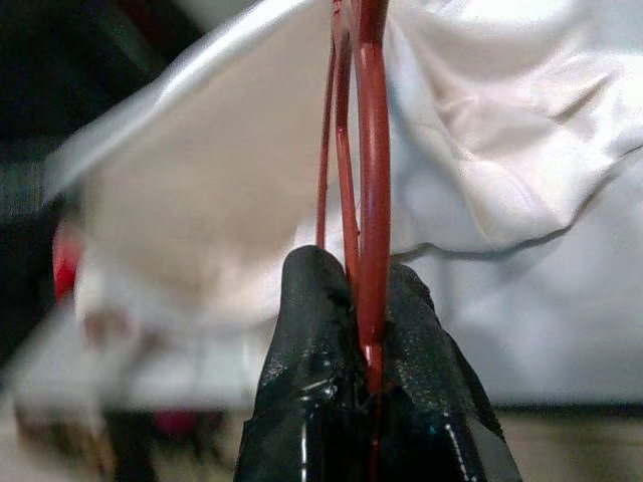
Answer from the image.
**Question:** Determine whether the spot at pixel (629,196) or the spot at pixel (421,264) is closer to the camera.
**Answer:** the spot at pixel (629,196)

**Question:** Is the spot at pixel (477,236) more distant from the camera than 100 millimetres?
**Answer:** yes

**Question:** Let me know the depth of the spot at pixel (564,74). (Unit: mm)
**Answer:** 226 millimetres

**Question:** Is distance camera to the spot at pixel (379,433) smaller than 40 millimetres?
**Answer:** no

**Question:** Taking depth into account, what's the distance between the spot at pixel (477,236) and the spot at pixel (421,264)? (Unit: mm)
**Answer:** 35 millimetres

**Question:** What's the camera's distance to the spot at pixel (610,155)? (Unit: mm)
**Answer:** 198 millimetres

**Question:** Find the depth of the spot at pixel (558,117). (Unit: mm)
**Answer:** 218 millimetres

